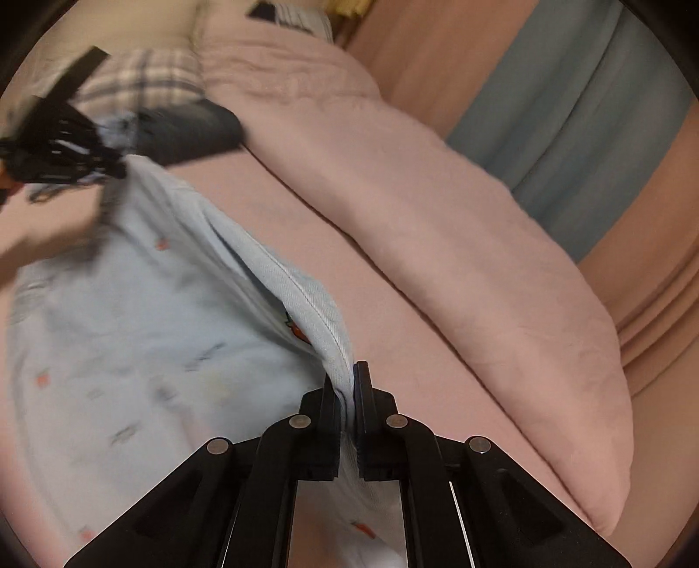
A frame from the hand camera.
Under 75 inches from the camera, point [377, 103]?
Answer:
yes
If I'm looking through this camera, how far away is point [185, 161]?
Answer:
Estimated at 40.5 centimeters.
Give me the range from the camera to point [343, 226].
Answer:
Looks like 42.1 centimeters.
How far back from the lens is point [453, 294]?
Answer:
Roughly 35.5 centimeters.
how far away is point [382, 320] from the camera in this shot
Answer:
It's 36.4 centimeters away.
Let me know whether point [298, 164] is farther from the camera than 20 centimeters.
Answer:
yes
